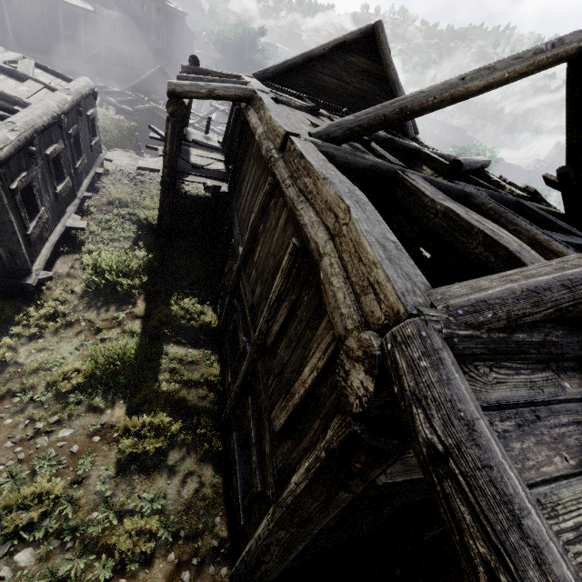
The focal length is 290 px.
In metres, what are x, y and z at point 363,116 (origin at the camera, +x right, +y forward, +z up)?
(1.32, 5.30, 3.17)

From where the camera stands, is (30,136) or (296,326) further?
(30,136)

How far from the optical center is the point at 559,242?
519 centimetres

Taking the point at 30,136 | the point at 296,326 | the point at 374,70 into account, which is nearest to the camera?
the point at 296,326

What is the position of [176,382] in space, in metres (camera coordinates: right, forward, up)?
(-2.65, 6.76, -2.12)

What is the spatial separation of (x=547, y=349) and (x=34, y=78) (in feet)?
49.4

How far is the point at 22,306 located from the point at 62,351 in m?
1.70

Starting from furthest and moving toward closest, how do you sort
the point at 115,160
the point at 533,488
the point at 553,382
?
the point at 115,160 > the point at 553,382 > the point at 533,488

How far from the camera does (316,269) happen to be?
3293 millimetres

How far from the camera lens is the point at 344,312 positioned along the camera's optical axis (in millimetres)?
2600

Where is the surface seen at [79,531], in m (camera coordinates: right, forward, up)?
(-3.31, 4.56, -3.77)

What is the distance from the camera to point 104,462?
5.36 m

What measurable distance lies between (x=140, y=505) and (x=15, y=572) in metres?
1.60

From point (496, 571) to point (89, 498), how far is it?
20.0 feet

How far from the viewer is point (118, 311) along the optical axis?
781cm

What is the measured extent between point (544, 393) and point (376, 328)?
1.26 m

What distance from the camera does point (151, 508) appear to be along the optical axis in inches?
198

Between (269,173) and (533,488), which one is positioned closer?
(533,488)

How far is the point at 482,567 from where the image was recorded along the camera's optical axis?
4.24ft

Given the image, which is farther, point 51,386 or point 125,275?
point 125,275

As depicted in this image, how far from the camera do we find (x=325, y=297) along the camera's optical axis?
9.83 ft

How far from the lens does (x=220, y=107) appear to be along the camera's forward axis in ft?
93.4

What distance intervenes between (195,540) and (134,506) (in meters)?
1.20
